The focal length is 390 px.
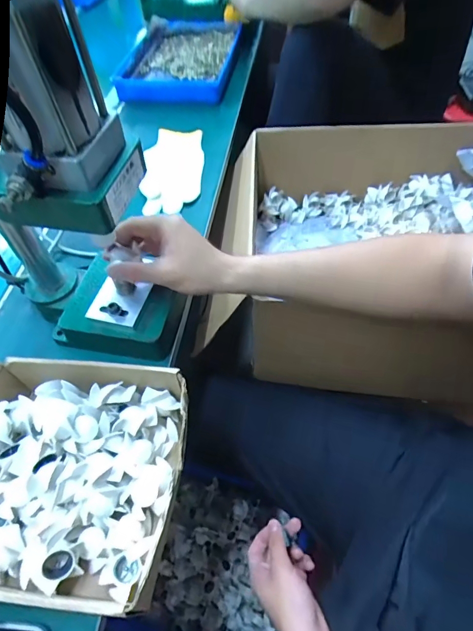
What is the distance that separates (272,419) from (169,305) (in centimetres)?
21.5

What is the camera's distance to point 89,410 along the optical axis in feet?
1.230

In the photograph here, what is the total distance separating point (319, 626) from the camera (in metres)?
0.428

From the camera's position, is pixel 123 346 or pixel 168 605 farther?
pixel 168 605

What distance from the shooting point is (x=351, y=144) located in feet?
2.578

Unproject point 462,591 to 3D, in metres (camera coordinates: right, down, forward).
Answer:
(0.180, 0.220, 0.311)

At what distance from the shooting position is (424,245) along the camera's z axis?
0.406 metres

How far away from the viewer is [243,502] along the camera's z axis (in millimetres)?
894

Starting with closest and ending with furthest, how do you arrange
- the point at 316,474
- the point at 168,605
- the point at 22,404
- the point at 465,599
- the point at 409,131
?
1. the point at 465,599
2. the point at 22,404
3. the point at 316,474
4. the point at 409,131
5. the point at 168,605

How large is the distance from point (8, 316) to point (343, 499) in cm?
51.1

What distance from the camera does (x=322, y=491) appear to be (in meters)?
0.513

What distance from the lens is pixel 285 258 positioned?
43.1 centimetres

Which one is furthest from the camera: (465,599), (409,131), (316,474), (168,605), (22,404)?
(168,605)

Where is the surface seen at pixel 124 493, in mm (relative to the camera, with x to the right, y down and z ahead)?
(-101, 162, 353)

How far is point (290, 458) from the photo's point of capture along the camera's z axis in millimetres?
531

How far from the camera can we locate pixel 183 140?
727 millimetres

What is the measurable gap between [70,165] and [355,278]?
0.297 metres

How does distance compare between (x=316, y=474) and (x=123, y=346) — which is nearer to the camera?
(x=123, y=346)

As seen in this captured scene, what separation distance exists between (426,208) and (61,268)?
0.667 metres

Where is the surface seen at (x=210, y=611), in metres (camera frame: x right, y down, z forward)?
(-0.054, 0.613, 0.808)

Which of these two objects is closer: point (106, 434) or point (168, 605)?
point (106, 434)

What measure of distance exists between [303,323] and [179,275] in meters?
0.174

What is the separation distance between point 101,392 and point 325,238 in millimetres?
551
